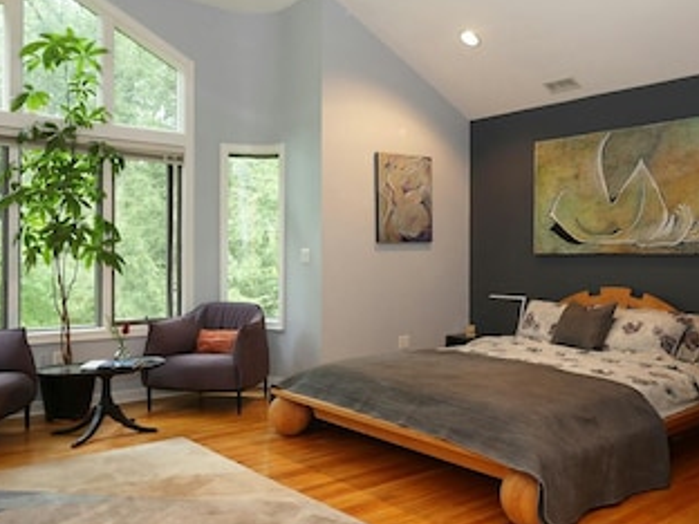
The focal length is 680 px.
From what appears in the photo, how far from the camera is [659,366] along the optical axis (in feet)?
13.1

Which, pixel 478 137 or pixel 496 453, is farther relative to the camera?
pixel 478 137

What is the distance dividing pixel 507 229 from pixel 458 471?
2973mm

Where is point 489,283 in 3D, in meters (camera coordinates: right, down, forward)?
(1.36, 0.20, 6.38)

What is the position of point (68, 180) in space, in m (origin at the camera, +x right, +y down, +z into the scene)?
(-1.96, -0.59, 5.13)

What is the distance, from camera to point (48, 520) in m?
3.29

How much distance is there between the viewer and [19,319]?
5459mm

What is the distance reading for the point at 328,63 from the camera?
5722 millimetres

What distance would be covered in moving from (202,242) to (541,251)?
9.74ft

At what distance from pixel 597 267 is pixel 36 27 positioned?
4.74m

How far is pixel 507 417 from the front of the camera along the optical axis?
310cm

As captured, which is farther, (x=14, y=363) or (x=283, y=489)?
(x=14, y=363)

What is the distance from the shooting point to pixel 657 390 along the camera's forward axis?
11.9ft

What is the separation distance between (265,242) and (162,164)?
1.09m

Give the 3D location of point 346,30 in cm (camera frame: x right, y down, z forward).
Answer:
(0, -198, 581)

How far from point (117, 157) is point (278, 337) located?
200cm

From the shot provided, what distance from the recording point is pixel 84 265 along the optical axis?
5.46 meters

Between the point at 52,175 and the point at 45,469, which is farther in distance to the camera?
the point at 52,175

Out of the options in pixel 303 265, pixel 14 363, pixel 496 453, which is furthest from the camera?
pixel 303 265

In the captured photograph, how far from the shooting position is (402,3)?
5.44m

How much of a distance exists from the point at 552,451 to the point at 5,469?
3.05 meters

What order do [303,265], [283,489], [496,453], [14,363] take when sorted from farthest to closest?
[303,265]
[14,363]
[283,489]
[496,453]

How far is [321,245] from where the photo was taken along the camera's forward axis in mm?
5685
